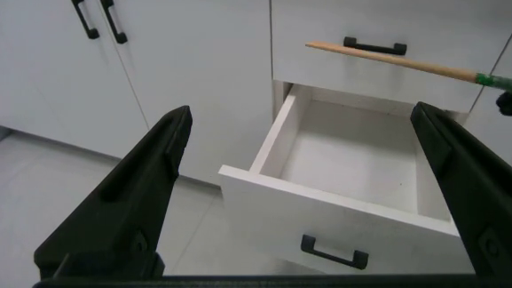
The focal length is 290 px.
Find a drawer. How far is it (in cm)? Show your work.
Position in the image: (452, 18)
Opposite edges: (272, 32), (502, 49)
Size in pixels = √((502 - 272)² + (49 - 32)²) = 231 px
Actual size ≈ 37.2 cm
Distance = focal length · actual size / size in pixels = 290 · 37.2 / 231 = 46.7 cm
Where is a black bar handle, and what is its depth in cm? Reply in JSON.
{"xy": [359, 260], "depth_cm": 43.4}
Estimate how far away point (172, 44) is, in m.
0.615
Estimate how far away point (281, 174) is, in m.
0.635
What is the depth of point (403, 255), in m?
0.413
